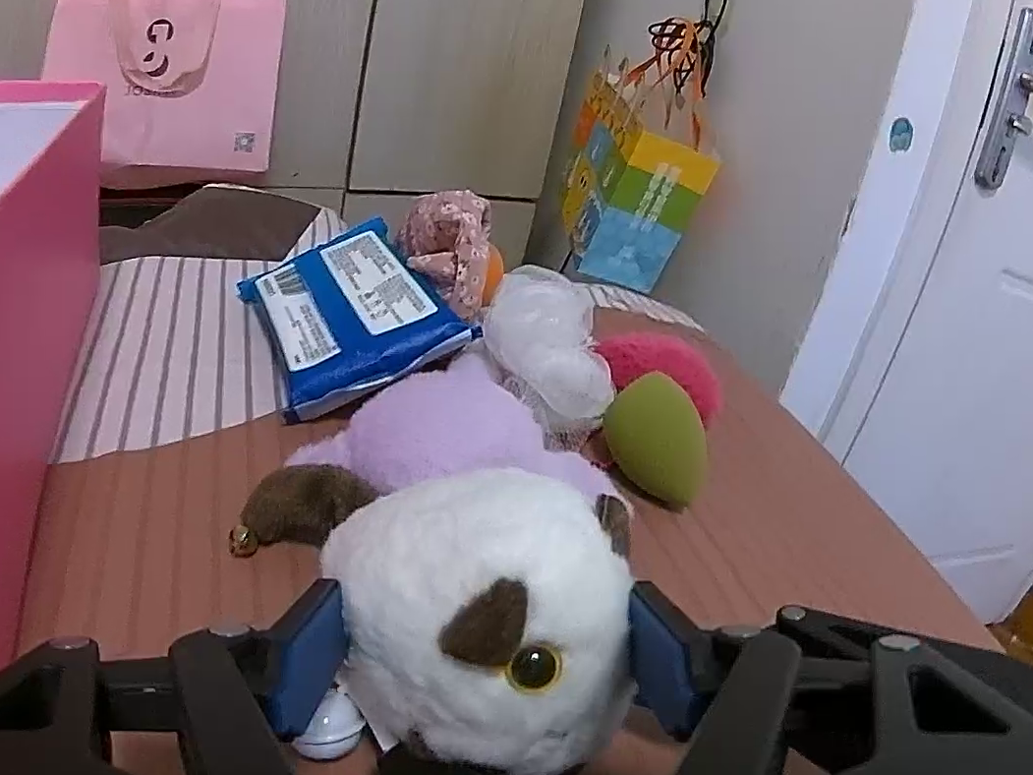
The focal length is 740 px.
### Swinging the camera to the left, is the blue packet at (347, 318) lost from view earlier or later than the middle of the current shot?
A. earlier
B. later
B.

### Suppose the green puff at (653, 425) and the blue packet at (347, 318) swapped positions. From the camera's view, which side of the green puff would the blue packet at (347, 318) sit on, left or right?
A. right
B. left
A.

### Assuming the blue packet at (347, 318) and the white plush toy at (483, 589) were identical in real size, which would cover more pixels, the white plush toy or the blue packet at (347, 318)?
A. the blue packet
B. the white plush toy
B.

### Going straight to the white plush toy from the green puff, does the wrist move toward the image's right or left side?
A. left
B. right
A.

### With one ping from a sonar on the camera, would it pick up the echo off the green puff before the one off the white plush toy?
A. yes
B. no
B.

